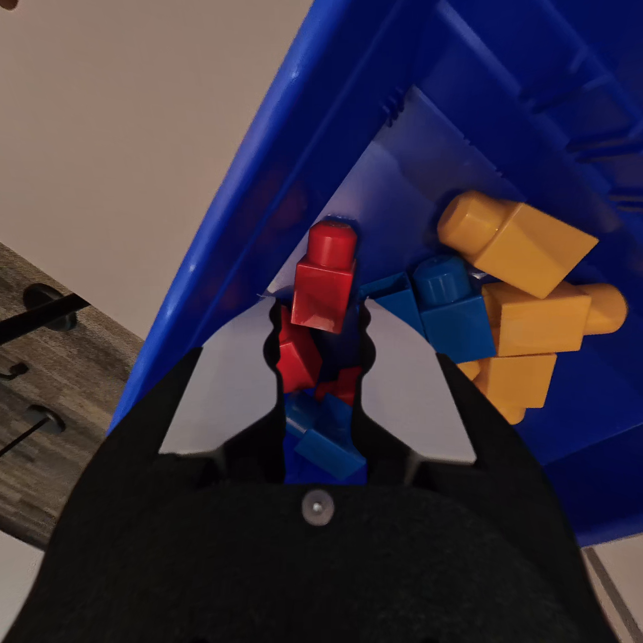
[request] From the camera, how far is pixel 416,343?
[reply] Around 10 cm.
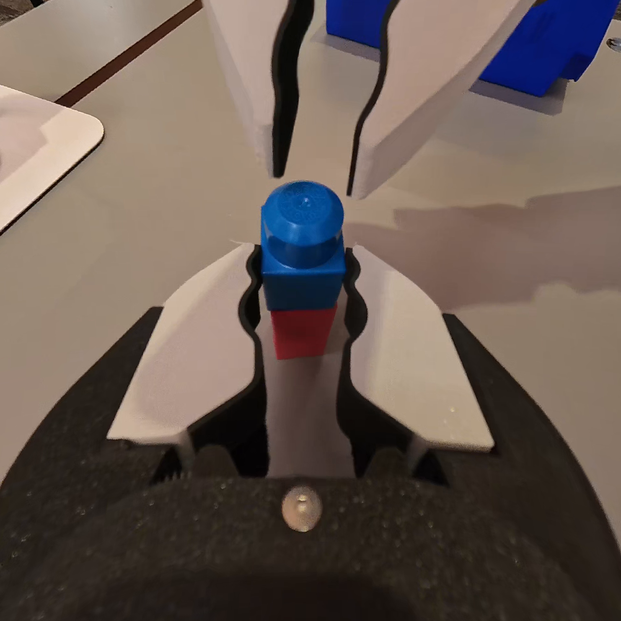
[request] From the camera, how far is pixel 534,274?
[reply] Around 26 cm.
